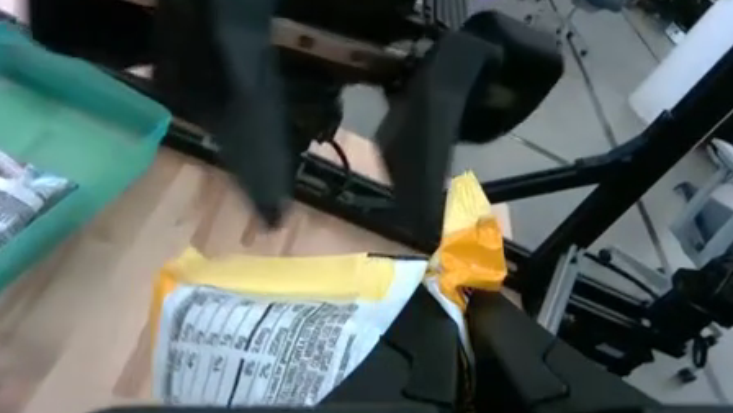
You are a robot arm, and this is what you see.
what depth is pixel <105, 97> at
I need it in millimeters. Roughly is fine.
Approx. 567 millimeters.

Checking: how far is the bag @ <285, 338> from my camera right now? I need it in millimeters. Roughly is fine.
Approx. 110 millimeters.

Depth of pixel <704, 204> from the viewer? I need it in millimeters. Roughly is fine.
Approx. 2052 millimeters.

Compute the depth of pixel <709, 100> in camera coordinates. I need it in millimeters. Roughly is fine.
Approx. 491 millimeters.

